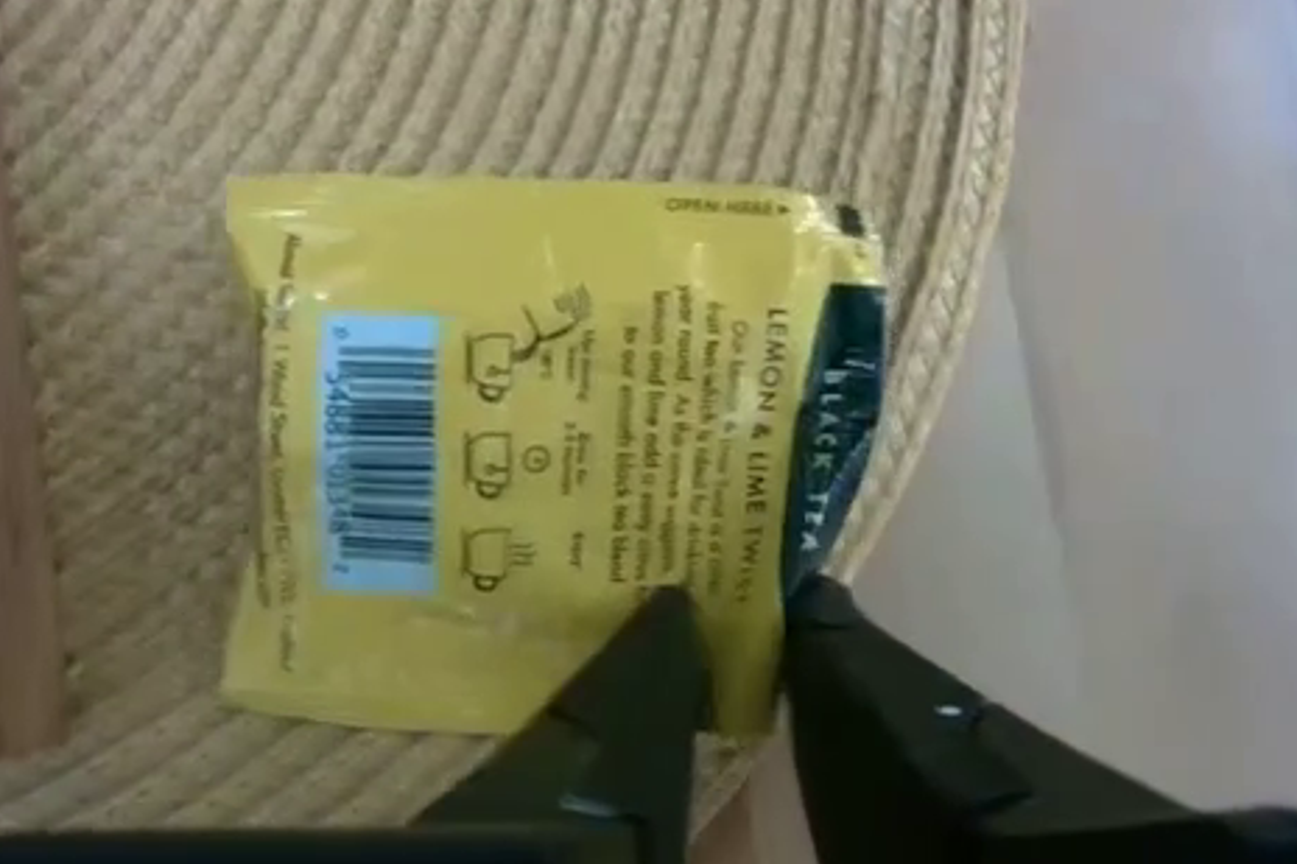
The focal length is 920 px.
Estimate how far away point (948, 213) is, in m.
0.118
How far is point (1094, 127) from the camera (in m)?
0.123
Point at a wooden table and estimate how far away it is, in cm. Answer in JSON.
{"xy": [1178, 353], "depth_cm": 11.9}
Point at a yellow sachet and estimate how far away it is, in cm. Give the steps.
Position in the image: (538, 437)
Endpoints: (264, 452), (834, 458)
Size in pixels = √((834 − 264)² + (458 − 452)²) = 570 px
Real size ≈ 6.3 cm
Distance from the camera = focal length × real size / size in pixels = 920 × 6.3 / 570 = 10.2 cm
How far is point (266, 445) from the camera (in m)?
0.100
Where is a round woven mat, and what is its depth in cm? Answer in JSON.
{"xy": [426, 113], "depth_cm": 11.5}
